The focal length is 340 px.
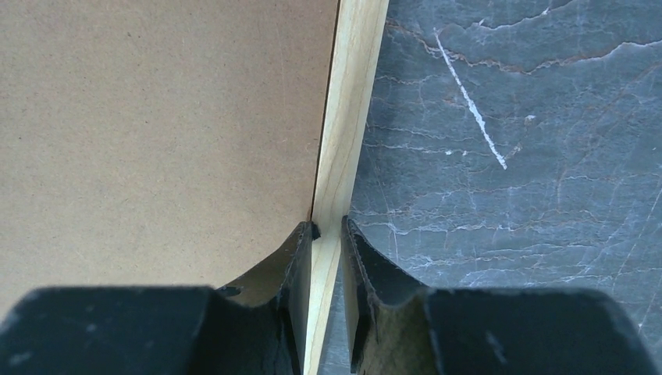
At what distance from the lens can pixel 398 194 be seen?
0.158 m

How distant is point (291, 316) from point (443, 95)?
0.104 metres

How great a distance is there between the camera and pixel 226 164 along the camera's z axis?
148 mm

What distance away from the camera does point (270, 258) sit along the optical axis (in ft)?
0.321

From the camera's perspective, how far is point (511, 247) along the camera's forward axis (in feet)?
0.567

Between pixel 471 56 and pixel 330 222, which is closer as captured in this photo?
pixel 471 56

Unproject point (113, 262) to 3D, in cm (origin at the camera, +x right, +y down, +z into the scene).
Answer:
(-11.1, 3.8, 17.3)

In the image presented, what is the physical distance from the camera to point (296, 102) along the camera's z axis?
0.444 ft

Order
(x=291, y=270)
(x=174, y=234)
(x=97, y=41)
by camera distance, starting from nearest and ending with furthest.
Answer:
1. (x=291, y=270)
2. (x=97, y=41)
3. (x=174, y=234)

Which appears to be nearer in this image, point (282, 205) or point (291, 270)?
point (291, 270)

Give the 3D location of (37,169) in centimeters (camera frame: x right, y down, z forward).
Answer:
(-12.9, -0.9, 14.7)

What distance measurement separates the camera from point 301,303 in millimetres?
97

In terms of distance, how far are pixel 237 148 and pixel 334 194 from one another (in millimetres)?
46

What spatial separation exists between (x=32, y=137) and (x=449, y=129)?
176 millimetres

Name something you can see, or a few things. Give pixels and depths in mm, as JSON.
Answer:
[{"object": "board", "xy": [156, 118], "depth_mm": 138}]

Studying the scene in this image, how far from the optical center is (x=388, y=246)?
0.173m

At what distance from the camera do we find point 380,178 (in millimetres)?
154

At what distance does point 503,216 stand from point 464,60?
0.079 m
